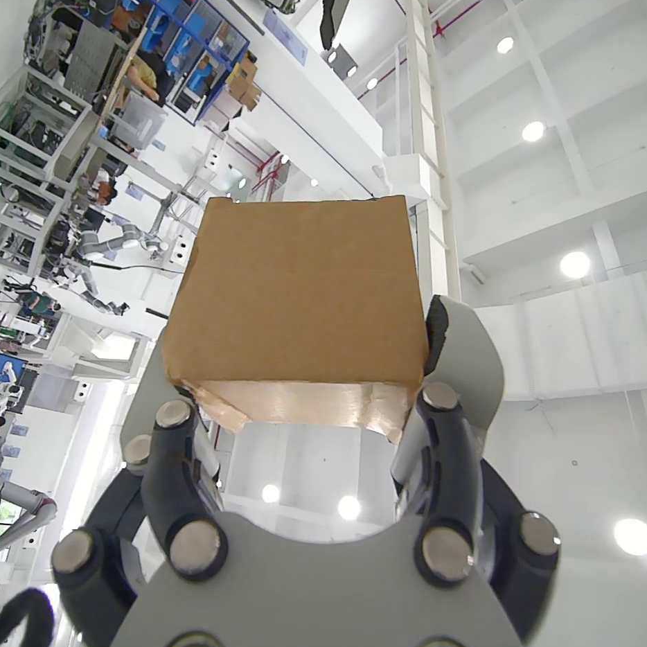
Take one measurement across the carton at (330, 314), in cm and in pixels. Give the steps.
True size ≈ 8.0 cm
Opposite edges: (174, 304), (424, 321)
Size in the image = √((424 − 174)² + (321 − 304)²) = 251 px
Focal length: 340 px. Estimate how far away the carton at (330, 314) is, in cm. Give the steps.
Distance = focal length × true size ÷ size in the image = 340 × 8.0 ÷ 251 = 10.8 cm
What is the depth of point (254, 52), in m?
3.750
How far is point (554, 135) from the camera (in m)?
4.096
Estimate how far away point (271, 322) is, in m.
0.106
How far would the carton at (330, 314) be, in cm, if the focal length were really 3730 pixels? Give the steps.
Distance = focal length × true size ÷ size in the image = 3730 × 8.0 ÷ 251 = 118.9 cm
